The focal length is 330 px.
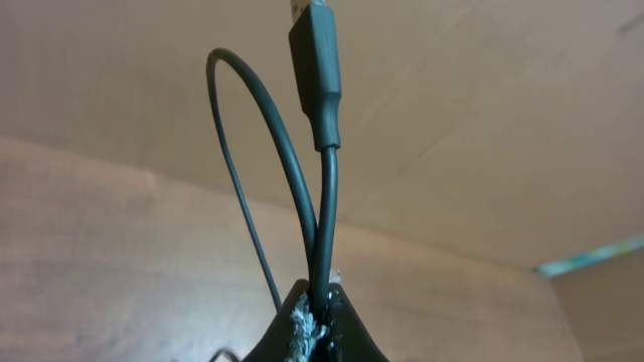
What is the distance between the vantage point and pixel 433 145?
520mm

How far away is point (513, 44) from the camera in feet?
1.256

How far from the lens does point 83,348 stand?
1.253 feet

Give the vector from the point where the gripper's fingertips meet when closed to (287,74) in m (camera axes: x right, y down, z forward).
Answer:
(-0.044, -0.168, 0.314)

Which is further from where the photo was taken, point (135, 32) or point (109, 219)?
point (109, 219)

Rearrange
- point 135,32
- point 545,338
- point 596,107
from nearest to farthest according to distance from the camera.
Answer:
point 135,32, point 596,107, point 545,338

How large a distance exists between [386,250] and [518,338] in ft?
1.344

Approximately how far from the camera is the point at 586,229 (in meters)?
0.775

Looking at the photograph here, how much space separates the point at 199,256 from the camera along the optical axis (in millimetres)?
509

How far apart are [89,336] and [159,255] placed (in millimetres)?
125

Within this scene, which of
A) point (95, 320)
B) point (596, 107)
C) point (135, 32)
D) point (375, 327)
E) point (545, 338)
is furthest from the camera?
point (545, 338)

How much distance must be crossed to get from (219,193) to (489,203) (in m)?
0.532

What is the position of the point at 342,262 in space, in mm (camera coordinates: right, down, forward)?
(38, 159, 641)

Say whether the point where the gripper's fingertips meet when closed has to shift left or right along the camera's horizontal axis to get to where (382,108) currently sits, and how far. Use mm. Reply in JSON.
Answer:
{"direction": "right", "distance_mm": 84}

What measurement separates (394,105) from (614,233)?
747mm

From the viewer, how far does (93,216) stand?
463mm

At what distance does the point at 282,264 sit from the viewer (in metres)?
0.573

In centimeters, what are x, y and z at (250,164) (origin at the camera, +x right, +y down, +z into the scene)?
(-12.1, -2.9, 54.5)

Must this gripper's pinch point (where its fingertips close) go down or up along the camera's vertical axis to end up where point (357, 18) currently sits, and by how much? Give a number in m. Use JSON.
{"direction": "up", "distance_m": 0.211}

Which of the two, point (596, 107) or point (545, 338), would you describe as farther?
point (545, 338)

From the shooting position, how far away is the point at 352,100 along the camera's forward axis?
44.4 cm

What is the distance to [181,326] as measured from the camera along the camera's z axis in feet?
1.460

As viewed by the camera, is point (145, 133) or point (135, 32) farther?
point (145, 133)

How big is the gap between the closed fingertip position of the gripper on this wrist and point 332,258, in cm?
55.1

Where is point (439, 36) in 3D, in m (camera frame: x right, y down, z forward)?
(0.133, -0.166, 0.372)

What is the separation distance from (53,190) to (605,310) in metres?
1.247

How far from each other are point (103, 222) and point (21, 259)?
94 millimetres
